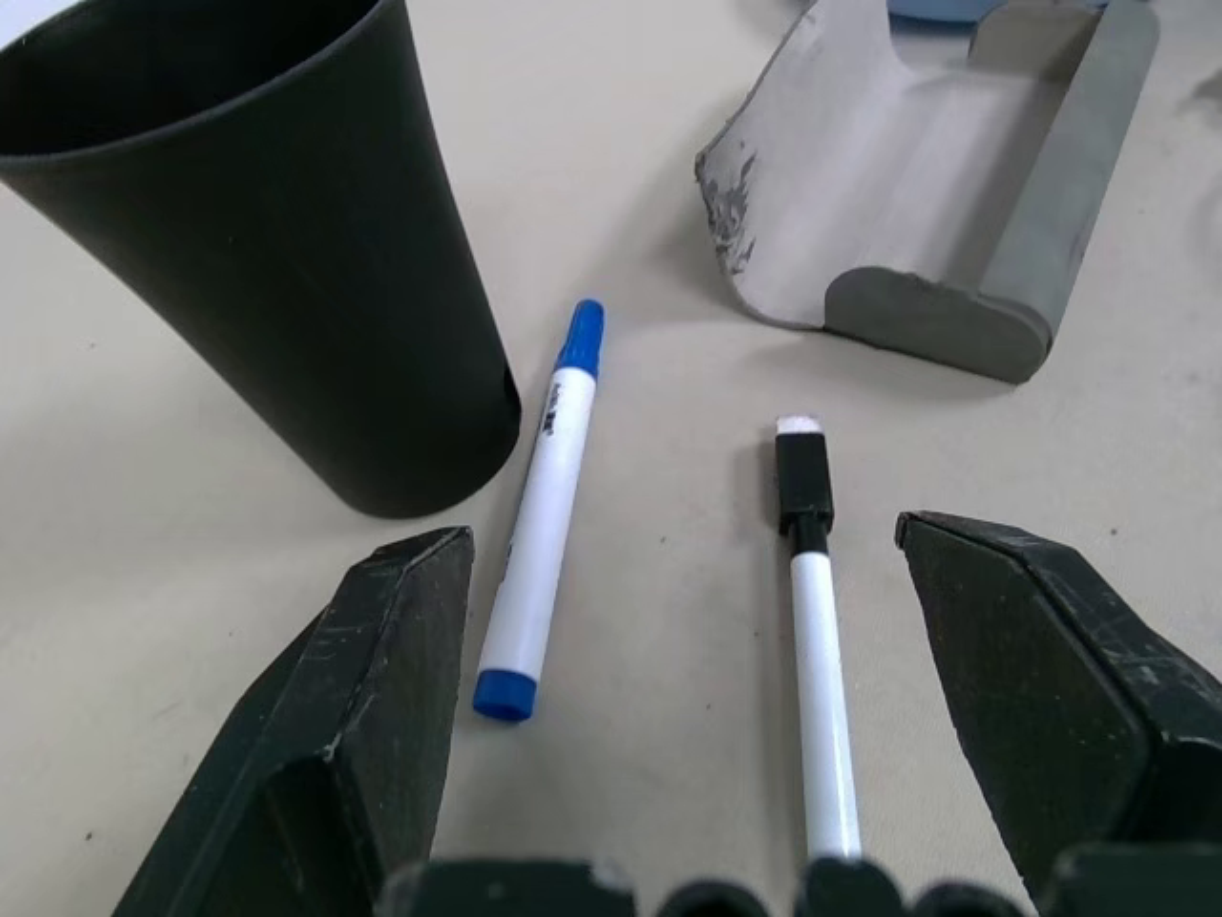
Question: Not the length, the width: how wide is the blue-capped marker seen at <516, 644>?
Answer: 0.011 meters

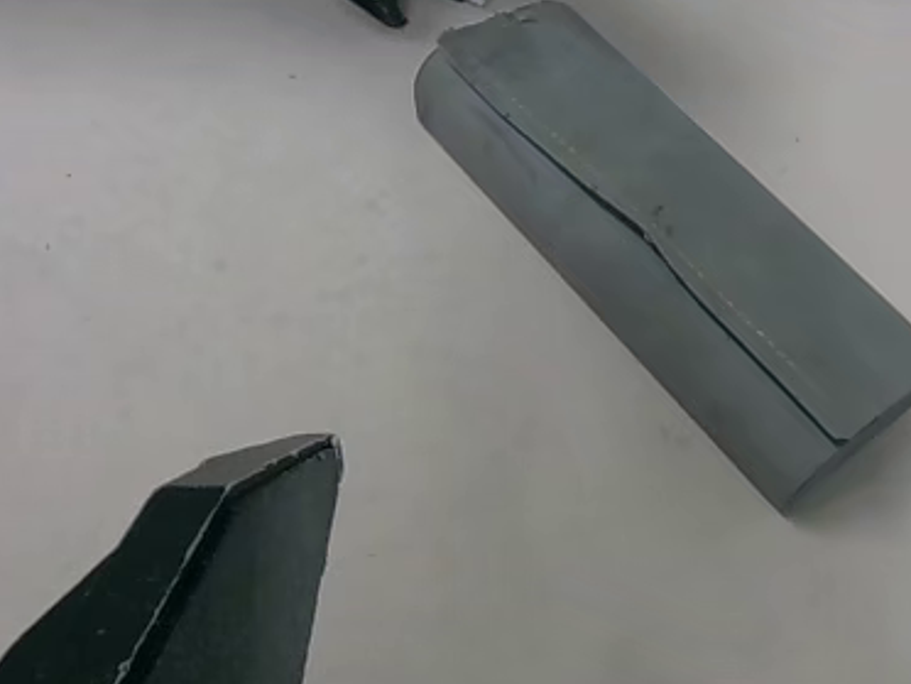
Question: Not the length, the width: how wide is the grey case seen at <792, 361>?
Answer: 0.053 meters

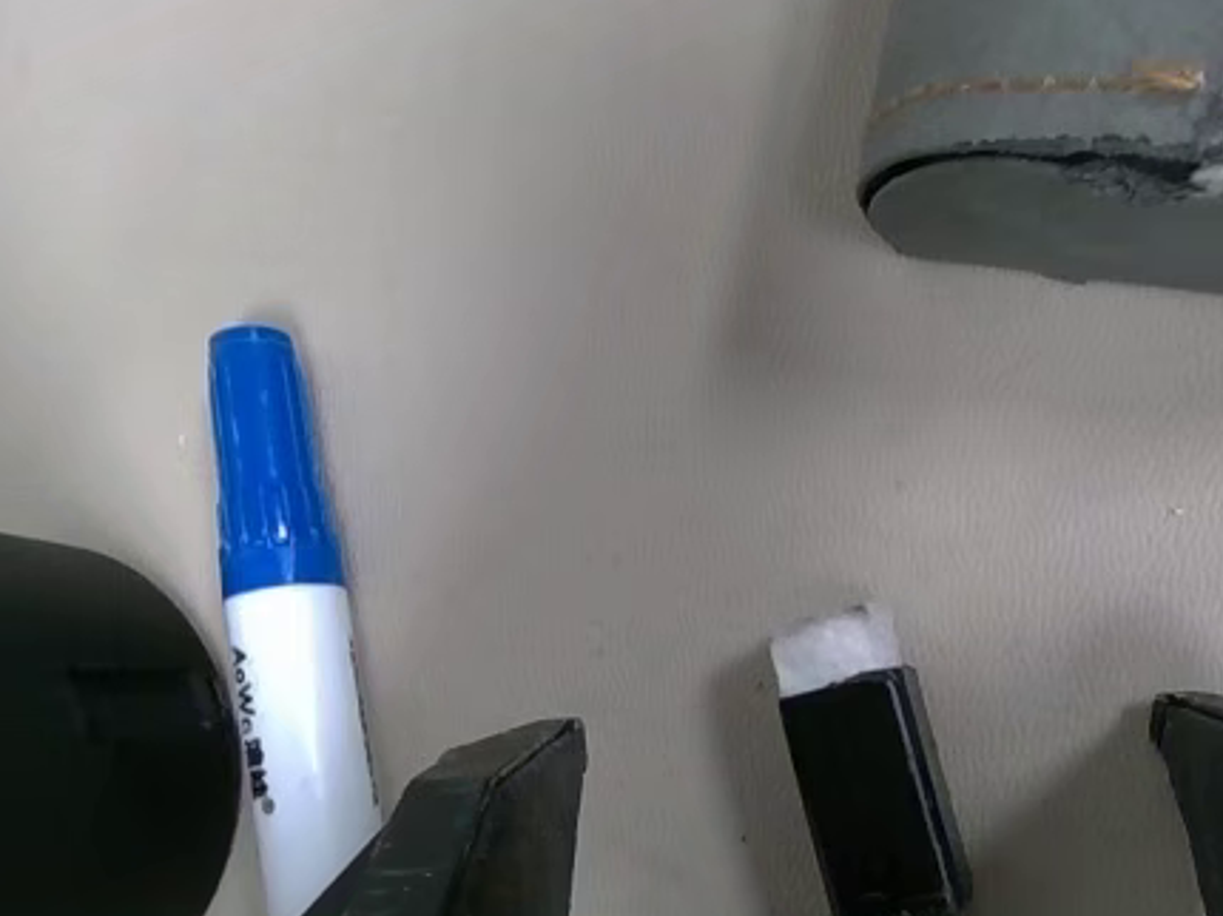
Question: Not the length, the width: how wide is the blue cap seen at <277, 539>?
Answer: 0.011 meters

